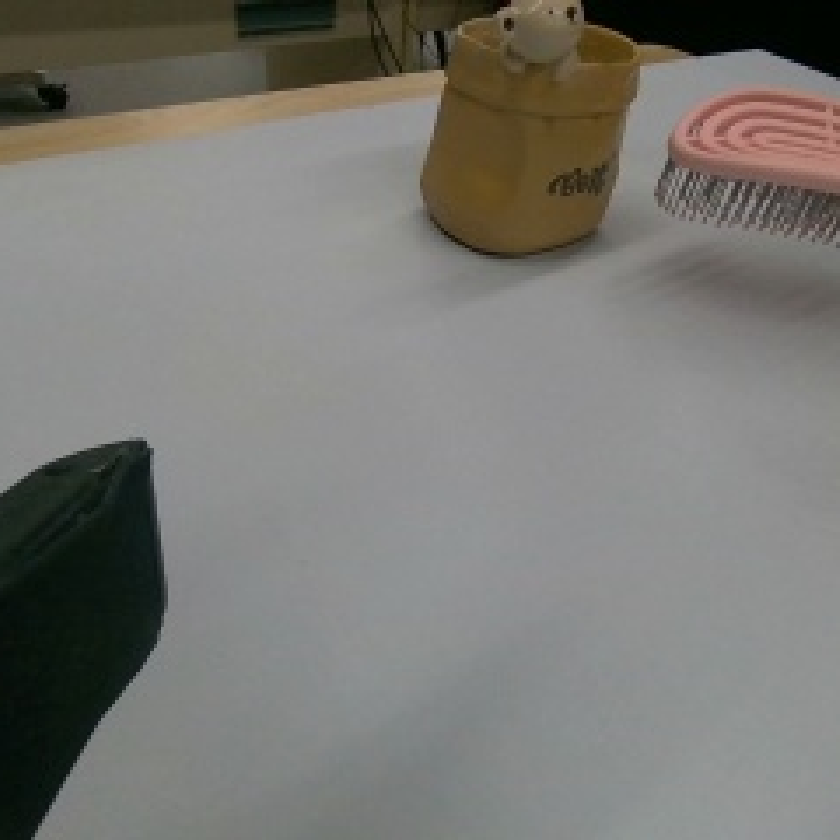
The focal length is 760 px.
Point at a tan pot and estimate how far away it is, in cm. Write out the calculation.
Pixel: (530, 131)
Opposite edges: (437, 112), (617, 157)
Apparent size = √((617 - 437)² + (157 - 112)²) = 186 px
Actual size ≈ 7.6 cm
Depth = focal length × actual size / apparent size = 760 × 7.6 / 186 = 31.1 cm
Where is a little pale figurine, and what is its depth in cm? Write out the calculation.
Pixel: (544, 50)
Opposite edges: (505, 40), (579, 40)
Apparent size = 579 - 505 = 74 px
Actual size ≈ 2.5 cm
Depth = focal length × actual size / apparent size = 760 × 2.5 / 74 = 25.7 cm
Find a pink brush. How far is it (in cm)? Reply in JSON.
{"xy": [792, 166], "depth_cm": 27.1}
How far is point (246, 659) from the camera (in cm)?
16.9
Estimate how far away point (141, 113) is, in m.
0.448
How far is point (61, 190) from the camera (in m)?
0.325
